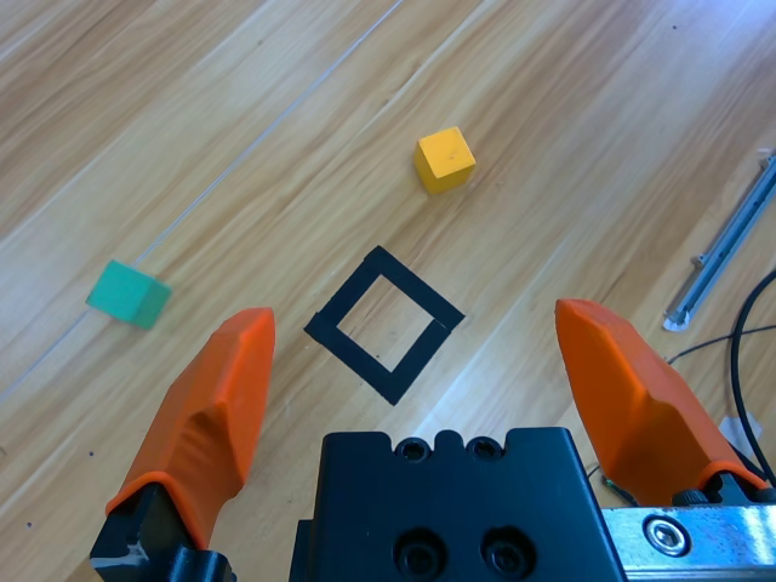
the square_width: 4.0 inches.
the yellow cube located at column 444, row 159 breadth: 2.1 inches.
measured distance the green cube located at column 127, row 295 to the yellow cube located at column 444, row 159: 11.2 inches.
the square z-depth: 16.4 inches.
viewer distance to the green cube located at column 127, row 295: 14.8 inches.
